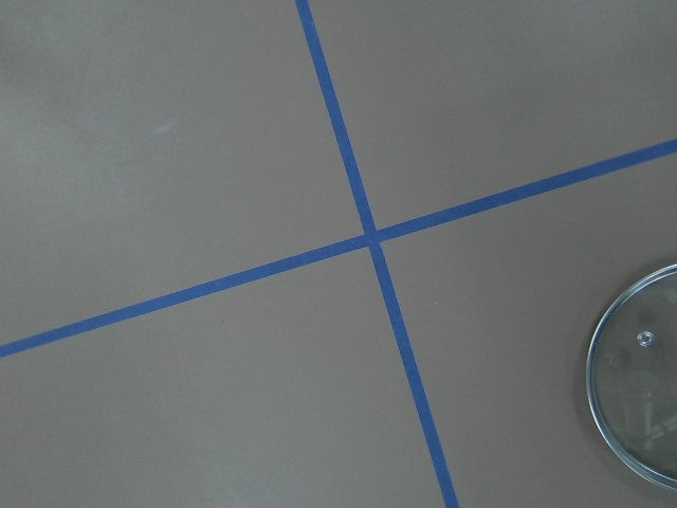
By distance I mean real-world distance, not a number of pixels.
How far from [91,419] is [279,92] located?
0.324 metres

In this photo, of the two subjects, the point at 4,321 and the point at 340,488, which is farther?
the point at 4,321

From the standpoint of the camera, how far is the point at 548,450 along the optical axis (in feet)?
1.249

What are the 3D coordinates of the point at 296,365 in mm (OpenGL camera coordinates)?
(-34, -90, -405)

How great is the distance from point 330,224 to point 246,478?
22.2cm

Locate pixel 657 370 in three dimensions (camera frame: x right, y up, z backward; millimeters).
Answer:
(242, -87, -371)

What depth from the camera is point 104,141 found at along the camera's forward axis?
1.406 ft

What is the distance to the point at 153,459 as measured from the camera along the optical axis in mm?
418

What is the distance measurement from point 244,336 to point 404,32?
28.2cm

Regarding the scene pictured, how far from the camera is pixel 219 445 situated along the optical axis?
1.351ft

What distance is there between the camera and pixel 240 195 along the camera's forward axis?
413 mm

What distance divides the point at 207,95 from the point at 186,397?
0.842 feet

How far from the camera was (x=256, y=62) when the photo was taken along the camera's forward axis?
1.355ft

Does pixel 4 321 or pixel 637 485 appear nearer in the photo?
pixel 637 485

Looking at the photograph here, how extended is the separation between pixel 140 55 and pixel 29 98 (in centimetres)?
11.1

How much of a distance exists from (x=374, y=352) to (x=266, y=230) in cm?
13.5

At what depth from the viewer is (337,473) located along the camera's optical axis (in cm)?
39.9

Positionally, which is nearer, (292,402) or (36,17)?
(292,402)

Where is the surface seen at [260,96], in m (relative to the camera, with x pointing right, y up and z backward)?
(-0.065, 0.134, -0.412)

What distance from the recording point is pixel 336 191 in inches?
15.88

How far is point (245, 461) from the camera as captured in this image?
1.341 ft
